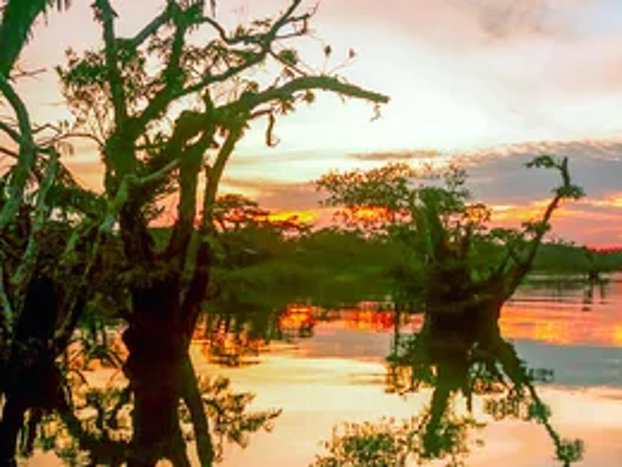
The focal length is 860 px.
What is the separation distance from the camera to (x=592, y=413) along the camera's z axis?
16559 mm

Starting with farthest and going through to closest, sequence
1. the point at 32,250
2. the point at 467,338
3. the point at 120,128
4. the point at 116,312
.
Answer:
the point at 467,338 > the point at 116,312 > the point at 120,128 > the point at 32,250

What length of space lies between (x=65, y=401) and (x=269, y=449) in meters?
6.02

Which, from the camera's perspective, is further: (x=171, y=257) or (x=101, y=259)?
(x=171, y=257)

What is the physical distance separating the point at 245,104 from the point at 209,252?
160 inches

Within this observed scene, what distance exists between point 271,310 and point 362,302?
1004 centimetres

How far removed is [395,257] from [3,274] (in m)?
29.1

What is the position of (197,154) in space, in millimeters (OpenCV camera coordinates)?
(-2454, -1681, 18646)

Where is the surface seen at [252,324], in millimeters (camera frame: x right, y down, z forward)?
(-2933, 4576, 42697)

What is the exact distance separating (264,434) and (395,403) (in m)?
4.26

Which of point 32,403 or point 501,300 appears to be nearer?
point 32,403

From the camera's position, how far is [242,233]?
2251cm

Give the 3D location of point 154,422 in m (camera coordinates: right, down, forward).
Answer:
(-2.84, 3.43, 15.36)

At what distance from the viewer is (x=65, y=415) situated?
1600 cm

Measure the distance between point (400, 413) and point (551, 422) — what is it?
2.87 metres

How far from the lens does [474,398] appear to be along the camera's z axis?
18.8 m

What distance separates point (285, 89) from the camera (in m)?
19.0

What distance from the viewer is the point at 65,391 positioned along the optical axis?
61.3ft

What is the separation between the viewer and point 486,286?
116 feet

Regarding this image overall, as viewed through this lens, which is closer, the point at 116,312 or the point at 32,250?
the point at 32,250

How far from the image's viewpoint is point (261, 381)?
844 inches

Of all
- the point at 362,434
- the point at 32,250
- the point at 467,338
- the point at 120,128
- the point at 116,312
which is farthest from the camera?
the point at 467,338

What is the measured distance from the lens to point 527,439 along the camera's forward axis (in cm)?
1407
